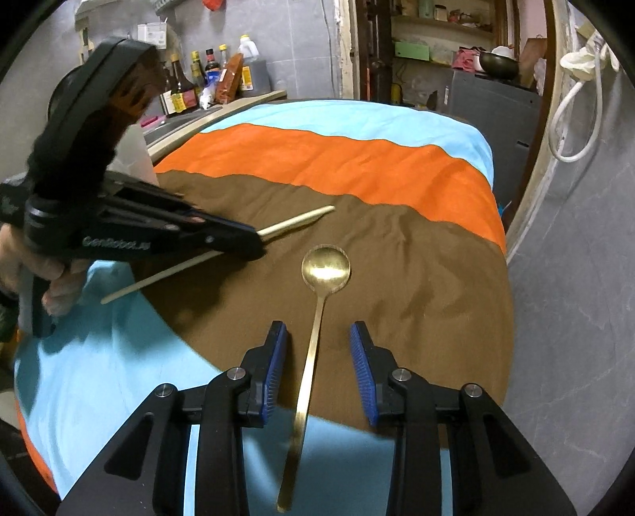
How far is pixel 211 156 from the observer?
30.7cm

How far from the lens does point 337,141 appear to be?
0.300 metres

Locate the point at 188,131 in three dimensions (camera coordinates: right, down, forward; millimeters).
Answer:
(-307, -322, 469)

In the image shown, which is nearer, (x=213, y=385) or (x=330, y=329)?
(x=213, y=385)

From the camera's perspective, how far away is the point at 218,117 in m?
0.526

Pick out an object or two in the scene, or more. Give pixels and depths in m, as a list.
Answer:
- long-handled brass-coloured metal spoon [313, 330]: 0.127 m
- table [437, 278]: 0.141 m

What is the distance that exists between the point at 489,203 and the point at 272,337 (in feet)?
0.815

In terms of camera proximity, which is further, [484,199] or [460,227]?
[484,199]

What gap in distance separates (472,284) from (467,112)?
1.082m

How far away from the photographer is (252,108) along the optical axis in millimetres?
450

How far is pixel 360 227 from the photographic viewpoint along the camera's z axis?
0.173 meters

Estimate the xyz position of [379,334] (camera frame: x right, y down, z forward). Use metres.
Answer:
(0.034, 0.036, 0.122)

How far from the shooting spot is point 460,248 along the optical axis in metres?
0.158

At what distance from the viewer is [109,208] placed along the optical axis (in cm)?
8.4

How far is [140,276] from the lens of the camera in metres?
0.150

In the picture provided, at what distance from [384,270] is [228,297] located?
0.097 meters

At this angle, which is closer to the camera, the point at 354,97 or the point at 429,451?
the point at 429,451

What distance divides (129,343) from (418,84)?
211.5cm
